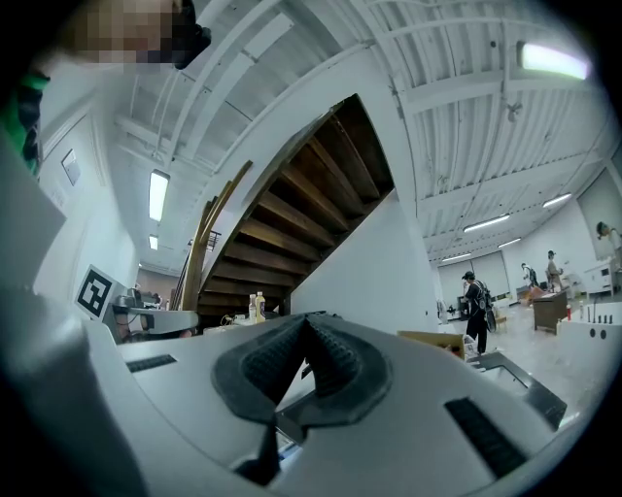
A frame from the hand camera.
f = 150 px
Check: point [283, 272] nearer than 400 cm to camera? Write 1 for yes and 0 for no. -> 1
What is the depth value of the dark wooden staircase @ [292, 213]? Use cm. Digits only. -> 132
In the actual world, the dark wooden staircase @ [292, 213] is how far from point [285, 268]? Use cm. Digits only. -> 73
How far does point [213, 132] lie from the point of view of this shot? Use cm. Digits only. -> 102
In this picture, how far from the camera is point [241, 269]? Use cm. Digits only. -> 156
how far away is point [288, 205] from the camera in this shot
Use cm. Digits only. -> 129
